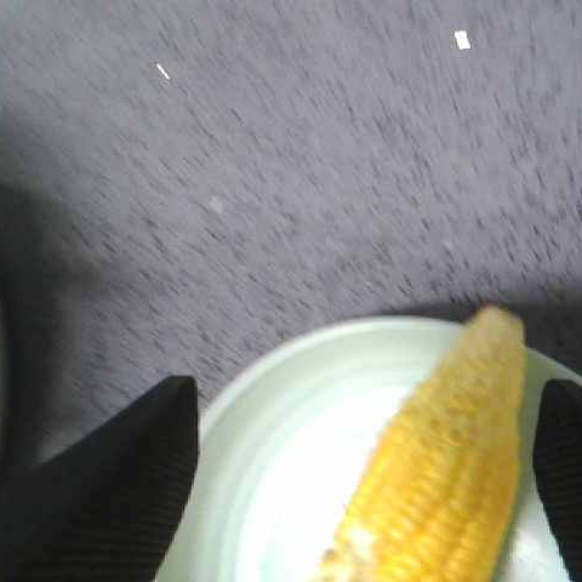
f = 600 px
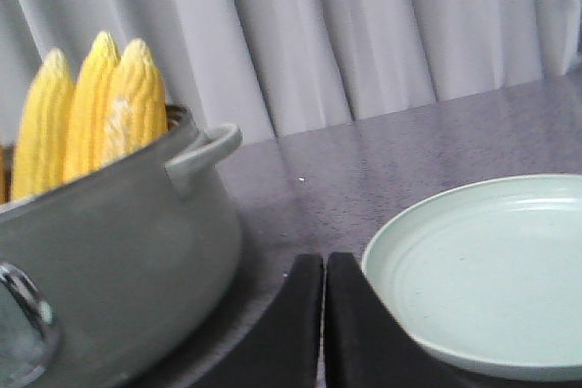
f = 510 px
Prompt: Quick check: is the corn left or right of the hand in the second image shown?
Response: Left.

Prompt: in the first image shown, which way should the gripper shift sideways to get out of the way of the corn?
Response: Left.

